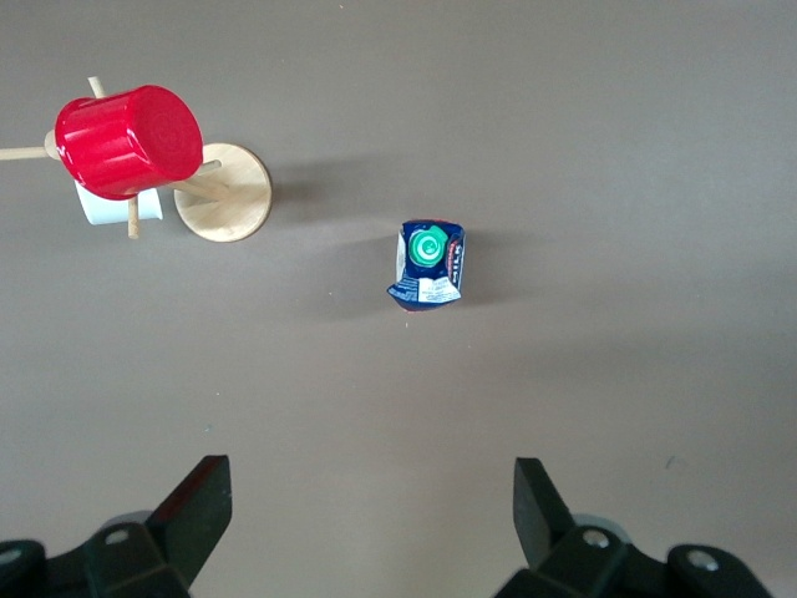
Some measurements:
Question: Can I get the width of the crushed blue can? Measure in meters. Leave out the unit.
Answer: 0.061

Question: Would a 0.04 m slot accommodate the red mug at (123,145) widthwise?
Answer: No

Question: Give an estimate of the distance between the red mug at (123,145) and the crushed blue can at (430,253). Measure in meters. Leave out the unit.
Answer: 0.246

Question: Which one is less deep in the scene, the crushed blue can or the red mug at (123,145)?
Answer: red mug

